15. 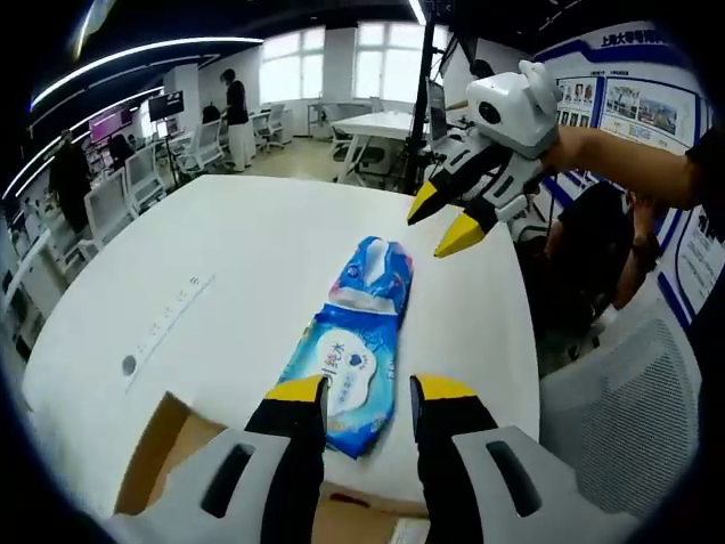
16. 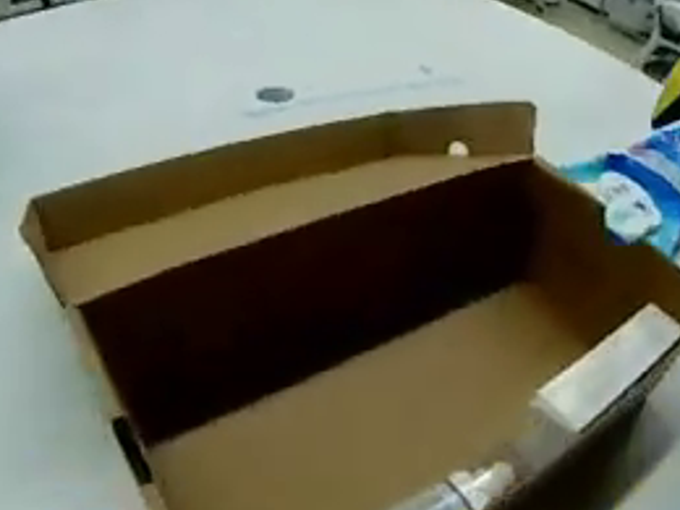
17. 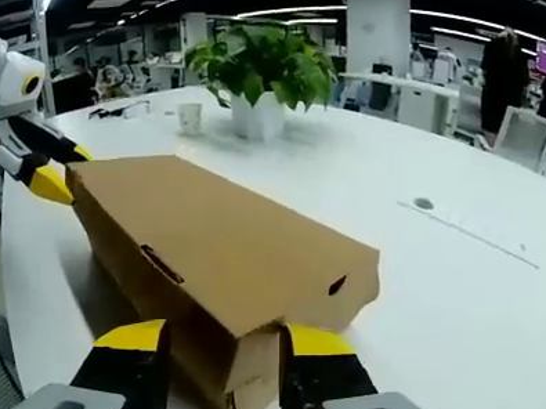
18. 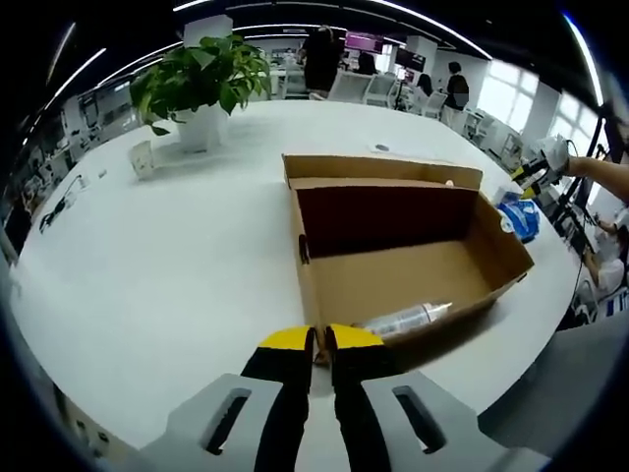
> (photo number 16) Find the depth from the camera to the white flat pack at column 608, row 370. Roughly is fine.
24 centimetres.
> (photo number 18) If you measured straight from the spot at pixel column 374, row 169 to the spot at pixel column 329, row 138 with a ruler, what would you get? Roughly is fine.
23 centimetres.
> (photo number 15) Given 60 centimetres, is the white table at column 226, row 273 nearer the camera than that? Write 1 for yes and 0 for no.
1
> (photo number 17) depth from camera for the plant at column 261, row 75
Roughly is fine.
61 centimetres.
